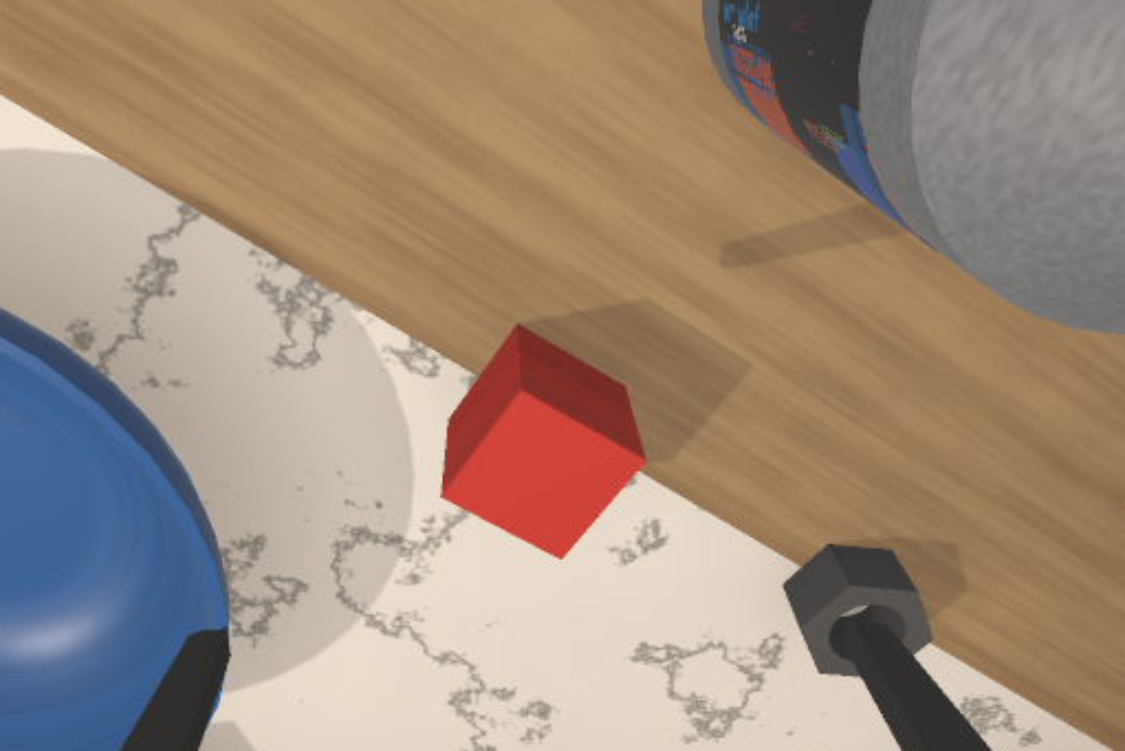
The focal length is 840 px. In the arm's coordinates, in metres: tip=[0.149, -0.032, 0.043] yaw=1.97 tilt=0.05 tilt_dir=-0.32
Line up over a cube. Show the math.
Cube: pixel (540, 443)
Going straight down, the gripper lands at: (525, 405)
Offset right in the image ~ 0.003 m
Offset up in the image ~ -0.010 m
Image right, in the arm's axes = (cos(yaw), sin(yaw)) = (cos(1.97), sin(1.97)) = (-0.389, 0.921)
Image up, in the arm's axes = (-sin(yaw), cos(yaw)) = (-0.921, -0.389)
Move = offset right * image right + offset up * image up = 0.003 * (-0.389, 0.921) + (-0.010) * (-0.921, -0.389) = (0.008, 0.007) m
New position = tip + move = (0.149, -0.032) + (0.008, 0.007) = (0.157, -0.025) m
Length of the move = sqrt(0.008**2 + 0.007**2) = 0.011 m
Lined up before moving (within 0.02 m)? 0.011 < 0.02, so yes
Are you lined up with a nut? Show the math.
Nut: pixel (850, 586)
Going straight down, the gripper lands at: (525, 405)
Offset right in the image ~ 0.088 m
Offset up in the image ~ -0.066 m
Image right, in the arm's axes = (cos(yaw), sin(yaw)) = (cos(1.97), sin(1.97)) = (-0.389, 0.921)
Image up, in the arm's axes = (-sin(yaw), cos(yaw)) = (-0.921, -0.389)
Move = offset right * image right + offset up * image up = 0.088 * (-0.389, 0.921) + (-0.066) * (-0.921, -0.389) = (0.027, 0.107) m
New position = tip + move = (0.149, -0.032) + (0.027, 0.107) = (0.176, 0.075) m
Length of the move = sqrt(0.027**2 + 0.107**2) = 0.110 m
Lined up (within 0.02 m)? 0.110 >= 0.02, so no
